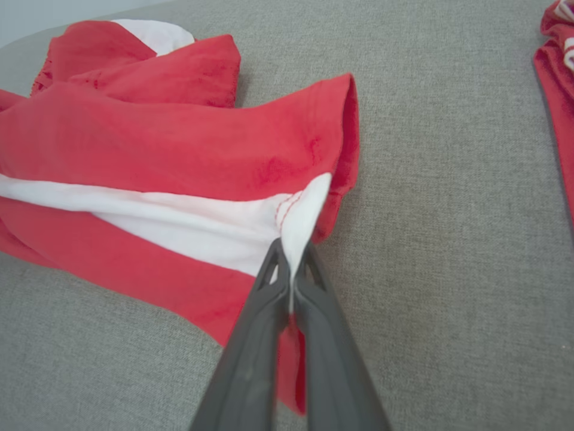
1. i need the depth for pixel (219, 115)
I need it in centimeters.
14.7 cm.
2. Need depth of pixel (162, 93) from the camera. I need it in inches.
6.7 in.
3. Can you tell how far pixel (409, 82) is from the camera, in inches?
6.5 in.
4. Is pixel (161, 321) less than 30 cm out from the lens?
Yep.
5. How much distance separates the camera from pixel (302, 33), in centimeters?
21.4 cm.
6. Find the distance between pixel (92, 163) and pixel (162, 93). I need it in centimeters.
5.4 cm.
